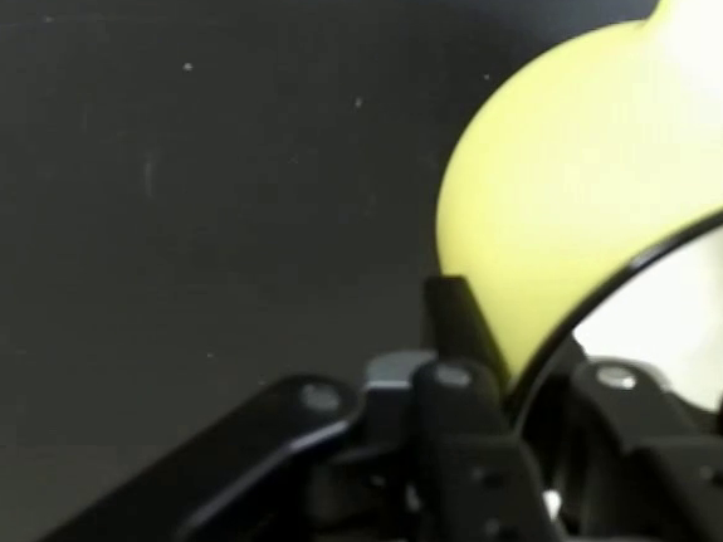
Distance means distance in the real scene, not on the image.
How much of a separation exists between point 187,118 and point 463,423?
0.151 m

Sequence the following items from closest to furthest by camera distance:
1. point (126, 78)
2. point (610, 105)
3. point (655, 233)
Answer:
point (655, 233)
point (610, 105)
point (126, 78)

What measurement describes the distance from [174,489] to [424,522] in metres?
0.029

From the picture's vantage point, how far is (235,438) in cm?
11.2

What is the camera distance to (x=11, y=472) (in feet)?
1.000

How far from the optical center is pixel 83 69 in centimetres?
23.3

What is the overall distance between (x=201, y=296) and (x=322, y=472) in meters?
0.163

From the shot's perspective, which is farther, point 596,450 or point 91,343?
point 91,343

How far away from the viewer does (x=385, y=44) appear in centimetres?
23.4

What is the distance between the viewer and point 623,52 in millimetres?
171

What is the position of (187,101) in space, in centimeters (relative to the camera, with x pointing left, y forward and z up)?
(4.6, 24.0, 4.5)

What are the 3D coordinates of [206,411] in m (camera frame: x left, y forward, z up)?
(0.050, 0.295, -0.045)

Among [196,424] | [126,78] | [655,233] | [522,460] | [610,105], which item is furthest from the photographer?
[196,424]

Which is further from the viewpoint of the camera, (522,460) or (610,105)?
(610,105)

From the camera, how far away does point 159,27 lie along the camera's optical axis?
0.229 meters

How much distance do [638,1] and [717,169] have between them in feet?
0.383

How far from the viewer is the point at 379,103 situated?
0.243m

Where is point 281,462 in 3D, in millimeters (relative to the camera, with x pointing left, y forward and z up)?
(10, 109, -22)

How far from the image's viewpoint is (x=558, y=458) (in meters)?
0.138

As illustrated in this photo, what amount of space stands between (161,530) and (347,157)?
0.545 feet

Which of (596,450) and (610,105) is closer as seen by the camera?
(596,450)

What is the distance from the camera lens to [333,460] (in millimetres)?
117

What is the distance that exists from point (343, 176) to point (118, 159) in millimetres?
62
